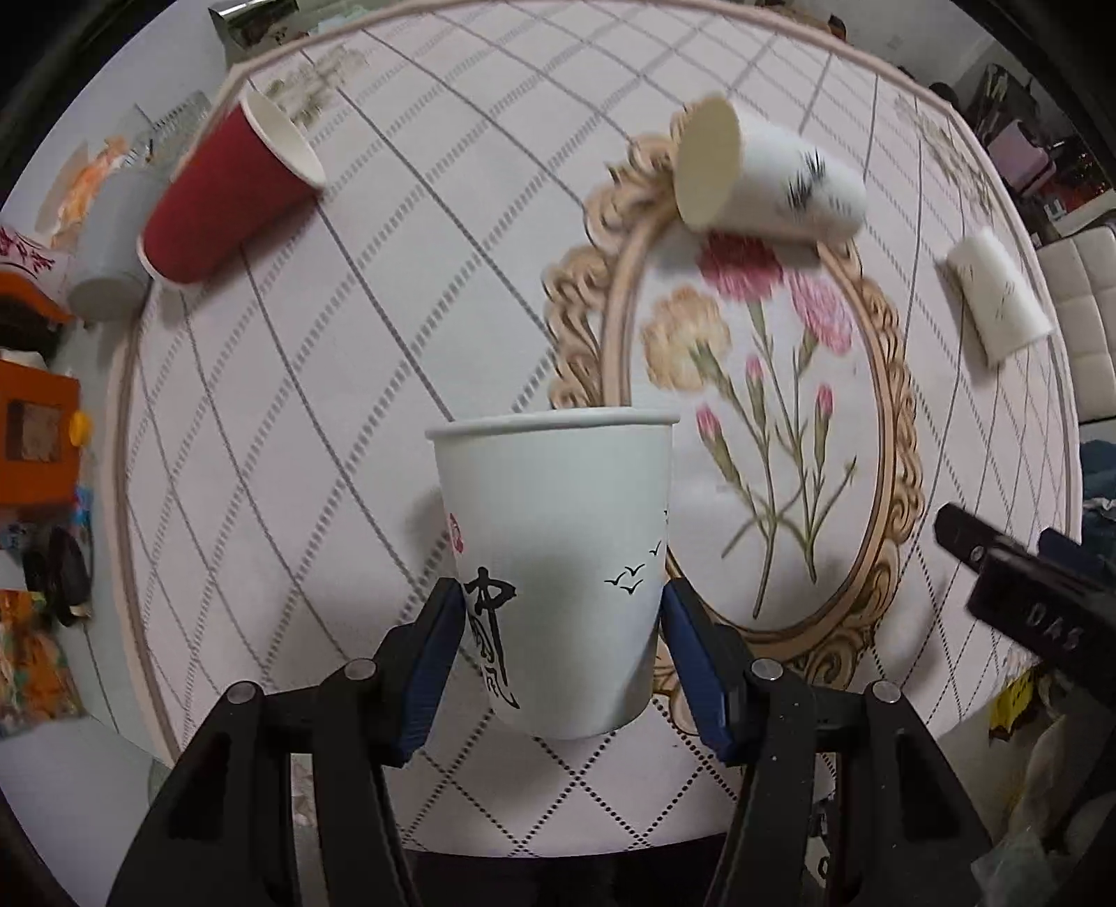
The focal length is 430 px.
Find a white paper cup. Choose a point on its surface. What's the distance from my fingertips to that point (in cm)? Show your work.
Where the fingertips would meet: pixel (560, 584), depth ≈ 13.1 cm
White paper cup: pixel (556, 501), depth ≈ 8.5 cm
Ahead = object depth − fingertip depth = 8.5 − 13.1 = -4.6 cm
Right of the fingertips ≈ -0.1 cm
Down from the fingertips ≈ -2.9 cm
Distance = √(ahead² + right² + down²) = √((-4.6)² + (-0.1)² + (-2.9)²) = 5.4 cm
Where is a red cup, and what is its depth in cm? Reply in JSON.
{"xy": [253, 168], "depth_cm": 13.1}
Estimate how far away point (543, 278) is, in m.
0.192
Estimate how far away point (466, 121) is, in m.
0.196
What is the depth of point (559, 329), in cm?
19.1
